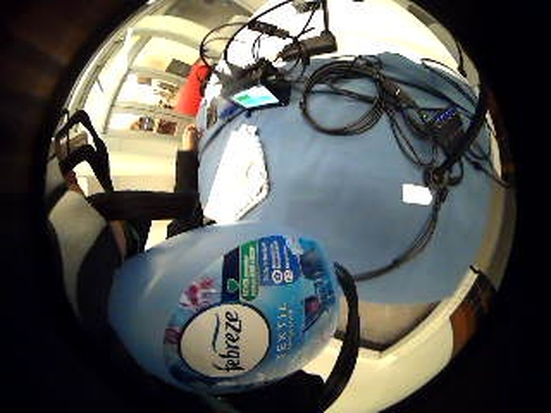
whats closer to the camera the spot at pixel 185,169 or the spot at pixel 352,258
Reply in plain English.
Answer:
It looks like the spot at pixel 352,258 is nearer.
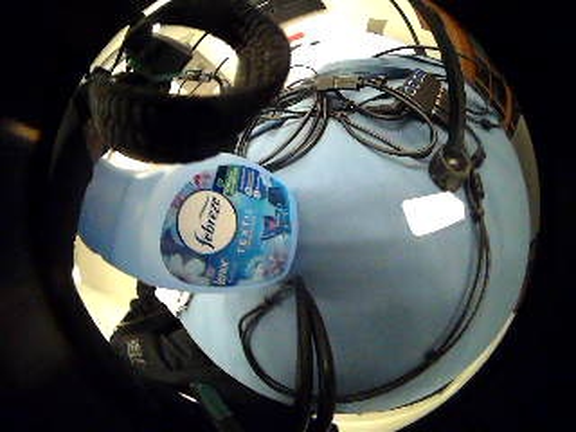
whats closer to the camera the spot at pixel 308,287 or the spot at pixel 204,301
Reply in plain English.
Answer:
It looks like the spot at pixel 308,287 is nearer.
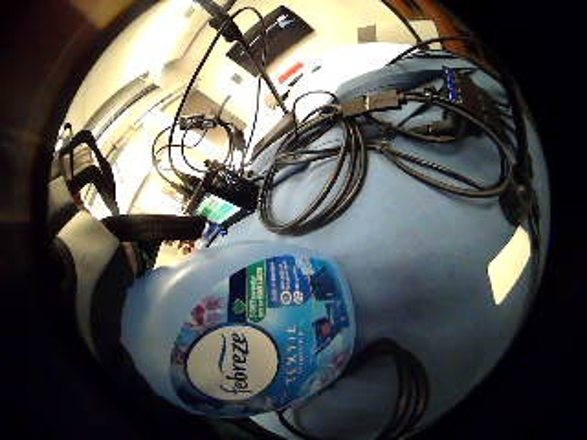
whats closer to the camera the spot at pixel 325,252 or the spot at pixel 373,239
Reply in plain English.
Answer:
It looks like the spot at pixel 373,239 is nearer.
